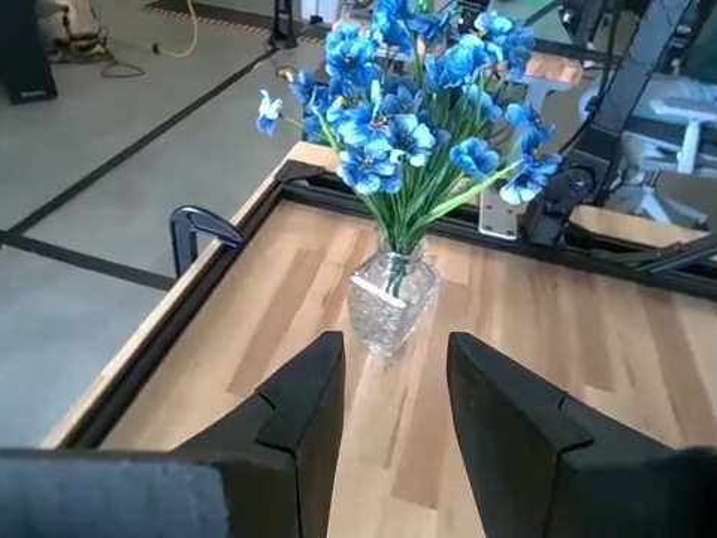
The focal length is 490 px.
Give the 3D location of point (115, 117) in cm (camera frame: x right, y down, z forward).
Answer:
(-139.9, -87.4, 277.5)

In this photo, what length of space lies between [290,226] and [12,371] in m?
1.257

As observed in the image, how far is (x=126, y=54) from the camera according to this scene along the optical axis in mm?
3523

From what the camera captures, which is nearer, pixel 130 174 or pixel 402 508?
pixel 402 508

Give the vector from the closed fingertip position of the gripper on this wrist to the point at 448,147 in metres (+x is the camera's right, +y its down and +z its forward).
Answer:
(0.052, -0.103, 0.220)

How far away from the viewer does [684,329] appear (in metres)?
0.576

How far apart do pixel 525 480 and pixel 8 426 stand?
1599 mm

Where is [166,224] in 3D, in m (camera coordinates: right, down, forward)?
(-0.814, -0.187, 2.047)

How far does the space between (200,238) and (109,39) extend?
3.980m

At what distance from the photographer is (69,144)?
2.478 metres

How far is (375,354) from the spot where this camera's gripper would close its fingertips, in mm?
393

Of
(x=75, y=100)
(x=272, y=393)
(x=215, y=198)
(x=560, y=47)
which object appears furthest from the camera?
(x=75, y=100)

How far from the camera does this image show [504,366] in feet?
0.279

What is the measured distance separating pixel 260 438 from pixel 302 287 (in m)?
0.503

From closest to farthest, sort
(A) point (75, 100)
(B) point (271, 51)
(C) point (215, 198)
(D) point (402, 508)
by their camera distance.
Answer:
1. (D) point (402, 508)
2. (C) point (215, 198)
3. (A) point (75, 100)
4. (B) point (271, 51)

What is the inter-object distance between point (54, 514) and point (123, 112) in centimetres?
323.2

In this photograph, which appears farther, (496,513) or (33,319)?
(33,319)

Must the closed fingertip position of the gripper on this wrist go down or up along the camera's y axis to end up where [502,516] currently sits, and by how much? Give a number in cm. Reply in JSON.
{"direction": "down", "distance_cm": 1.9}

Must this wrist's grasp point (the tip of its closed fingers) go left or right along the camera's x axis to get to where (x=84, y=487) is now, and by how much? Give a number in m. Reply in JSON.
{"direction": "left", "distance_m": 0.029}

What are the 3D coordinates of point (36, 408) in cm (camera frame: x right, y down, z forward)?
(-89.8, 39.0, 133.2)

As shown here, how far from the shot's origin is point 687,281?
24.48 inches

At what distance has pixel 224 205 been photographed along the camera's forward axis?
7.230 feet

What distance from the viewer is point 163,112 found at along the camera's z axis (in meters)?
2.876

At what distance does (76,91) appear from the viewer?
9.761 ft

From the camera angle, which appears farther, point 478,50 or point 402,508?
point 402,508

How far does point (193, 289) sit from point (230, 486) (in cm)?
51.5

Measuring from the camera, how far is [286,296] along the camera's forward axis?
0.546m
